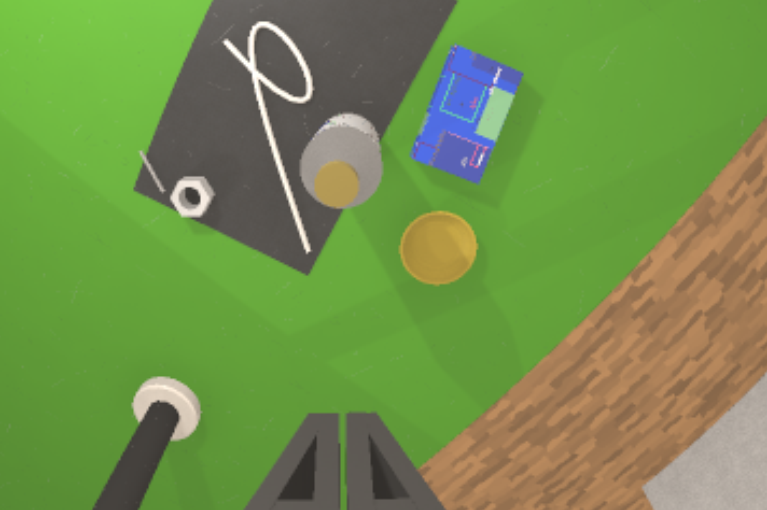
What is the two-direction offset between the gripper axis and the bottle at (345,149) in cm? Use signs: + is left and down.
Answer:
[-0.5, -0.5]
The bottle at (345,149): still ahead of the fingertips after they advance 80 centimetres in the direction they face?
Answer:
no
